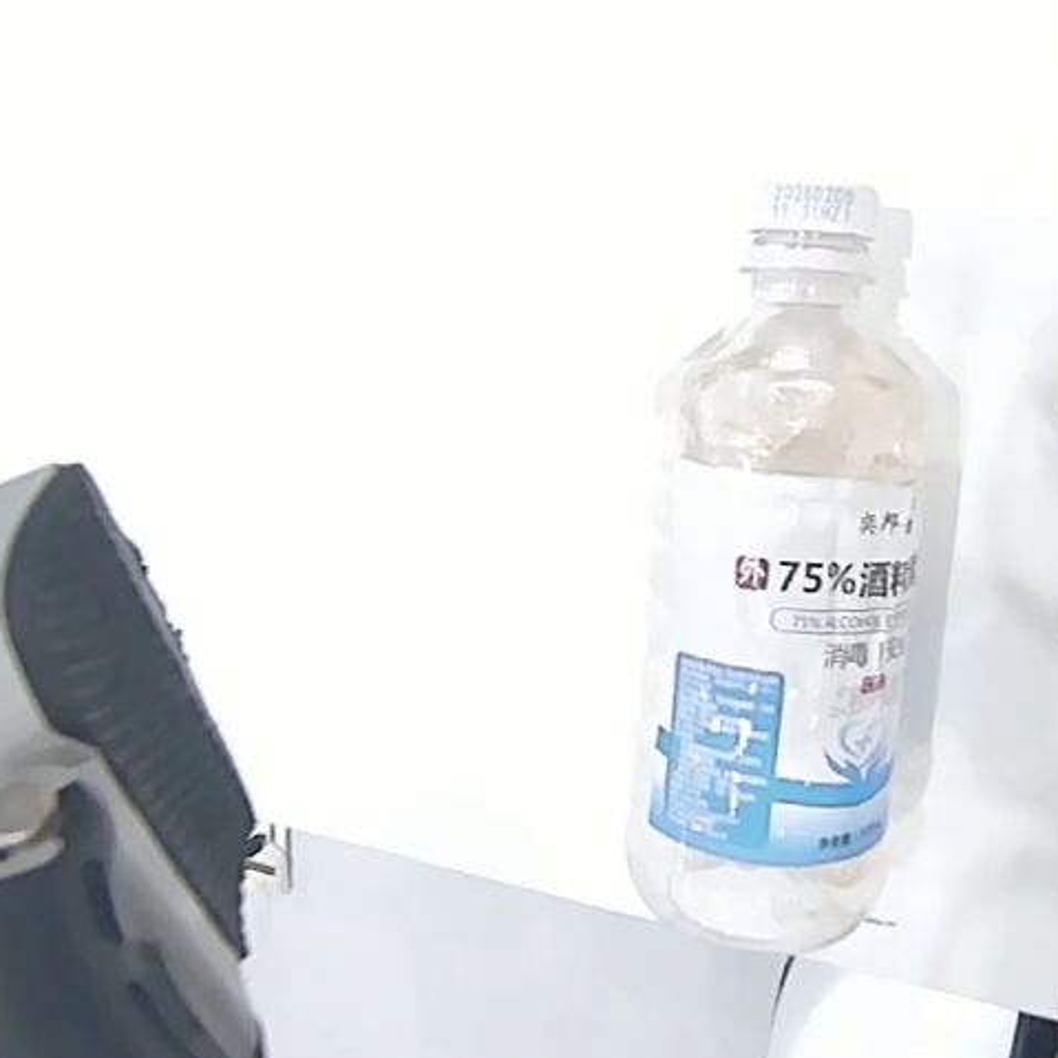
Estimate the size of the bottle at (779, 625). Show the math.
Physical span ≈ 17.8 cm
Opposite edges: (756, 946), (812, 184)
Apparent span = √((812 - 756)² + (946 - 184)²) = 764 px
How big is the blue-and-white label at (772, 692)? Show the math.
Physical span ≈ 8.8 cm
Opposite edges: (756, 862), (794, 477)
Apparent span = √((794 - 756)² + (862 - 477)²) = 387 px
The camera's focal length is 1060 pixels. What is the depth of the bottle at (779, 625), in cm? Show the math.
Distance = focal length × physical span / apparent span = 1060 × 17.8 / 764 = 24.7 cm
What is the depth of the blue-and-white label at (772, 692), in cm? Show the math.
Distance = focal length × physical span / apparent span = 1060 × 8.8 / 387 = 24.1 cm
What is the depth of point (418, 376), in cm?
31.6
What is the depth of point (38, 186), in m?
0.345
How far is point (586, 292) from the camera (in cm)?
29.7
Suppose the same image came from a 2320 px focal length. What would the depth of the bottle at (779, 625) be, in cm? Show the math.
Distance = focal length × physical span / apparent span = 2320 × 17.8 / 764 = 54.1 cm
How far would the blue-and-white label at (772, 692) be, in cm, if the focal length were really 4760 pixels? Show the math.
Distance = focal length × physical span / apparent span = 4760 × 8.8 / 387 = 108.2 cm
